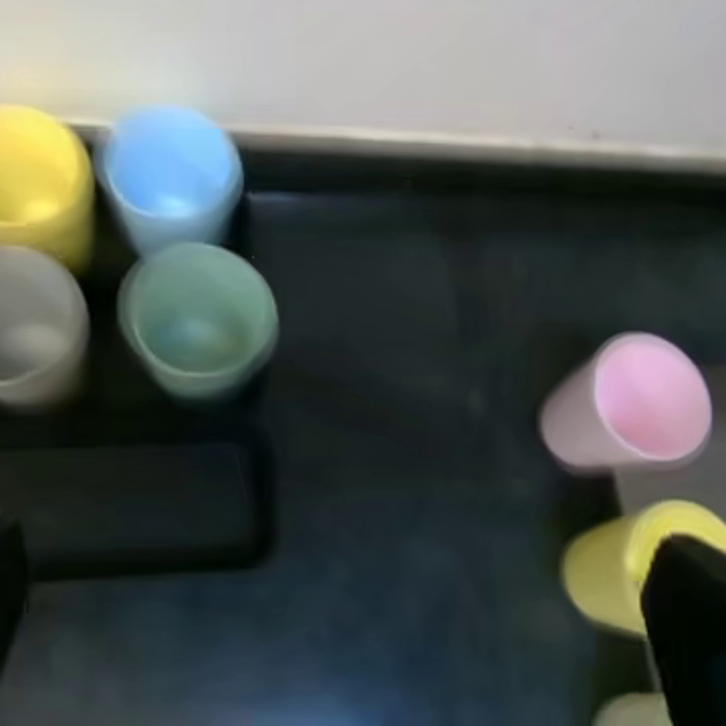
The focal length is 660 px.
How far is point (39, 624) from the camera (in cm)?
35.3
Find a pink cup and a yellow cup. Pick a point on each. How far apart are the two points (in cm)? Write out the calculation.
Pink cup: at (628, 410), depth ~ 40.1 cm
Yellow cup: at (9, 158), depth ~ 35.4 cm
Gap in the image plane ~ 38.7 cm
Depth gap = 40.1 - 35.4 = 4.7 cm
Total distance = sqrt(gap in the image plane**2 + depth gap**2) = sqrt(38.7**2 + 4.7**2) = 39.0 cm
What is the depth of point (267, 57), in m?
0.35
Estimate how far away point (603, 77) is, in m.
0.39
